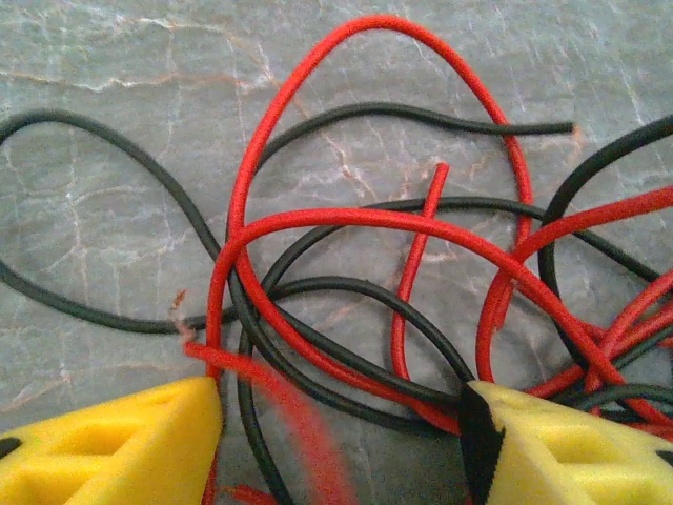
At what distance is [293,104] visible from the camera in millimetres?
118

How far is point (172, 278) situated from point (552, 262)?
3.78 inches

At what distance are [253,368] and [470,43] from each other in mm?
115

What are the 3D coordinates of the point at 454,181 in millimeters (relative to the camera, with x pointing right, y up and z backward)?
(35, 20, -116)

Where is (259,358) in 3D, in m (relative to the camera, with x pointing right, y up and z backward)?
(-0.017, -0.025, -0.100)

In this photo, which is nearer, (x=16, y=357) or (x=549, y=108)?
(x=16, y=357)

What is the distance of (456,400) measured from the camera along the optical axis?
3.78 inches

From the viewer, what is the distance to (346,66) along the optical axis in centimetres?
12.3

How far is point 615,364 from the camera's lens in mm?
103

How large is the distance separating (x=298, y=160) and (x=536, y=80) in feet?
0.259

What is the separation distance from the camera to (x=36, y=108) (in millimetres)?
111

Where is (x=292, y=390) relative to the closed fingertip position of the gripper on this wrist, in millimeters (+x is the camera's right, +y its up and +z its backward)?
(-10, 2, -5)

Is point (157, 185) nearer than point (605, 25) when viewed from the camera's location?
Yes

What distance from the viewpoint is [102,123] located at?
11.2 centimetres

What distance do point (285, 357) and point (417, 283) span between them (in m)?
0.039

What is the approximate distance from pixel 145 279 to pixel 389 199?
6.7cm

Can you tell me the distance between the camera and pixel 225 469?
0.309 feet

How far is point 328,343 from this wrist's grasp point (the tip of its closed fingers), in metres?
0.014

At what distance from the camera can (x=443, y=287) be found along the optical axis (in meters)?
0.109

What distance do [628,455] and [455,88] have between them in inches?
3.99

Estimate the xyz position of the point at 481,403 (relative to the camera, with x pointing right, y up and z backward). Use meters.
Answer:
(0.029, -0.029, -0.080)

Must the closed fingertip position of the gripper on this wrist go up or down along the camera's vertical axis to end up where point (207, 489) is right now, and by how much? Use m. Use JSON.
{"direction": "down", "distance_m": 0.018}

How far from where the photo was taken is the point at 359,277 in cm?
10.7

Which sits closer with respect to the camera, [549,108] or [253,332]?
[253,332]

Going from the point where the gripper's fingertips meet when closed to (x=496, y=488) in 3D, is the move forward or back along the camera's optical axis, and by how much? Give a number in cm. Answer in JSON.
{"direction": "back", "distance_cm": 2.1}
